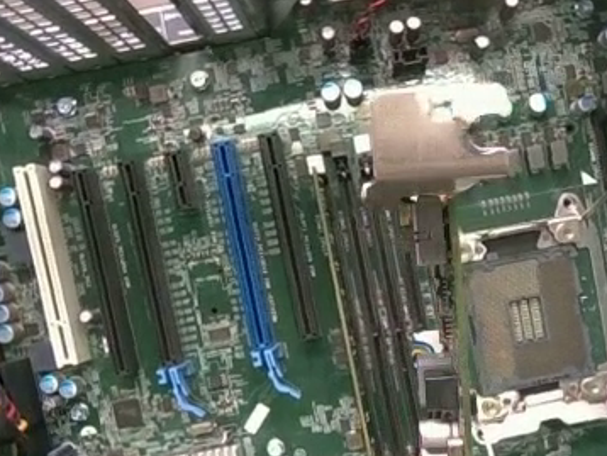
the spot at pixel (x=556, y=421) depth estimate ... 272 millimetres
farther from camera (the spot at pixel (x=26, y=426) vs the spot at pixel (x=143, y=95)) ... the spot at pixel (x=143, y=95)
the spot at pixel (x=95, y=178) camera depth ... 307 millimetres
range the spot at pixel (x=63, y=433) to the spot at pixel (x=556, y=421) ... 218 millimetres
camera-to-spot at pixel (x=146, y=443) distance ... 300 millimetres
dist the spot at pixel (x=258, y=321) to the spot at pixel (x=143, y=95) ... 110 millimetres
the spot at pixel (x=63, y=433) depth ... 305 millimetres
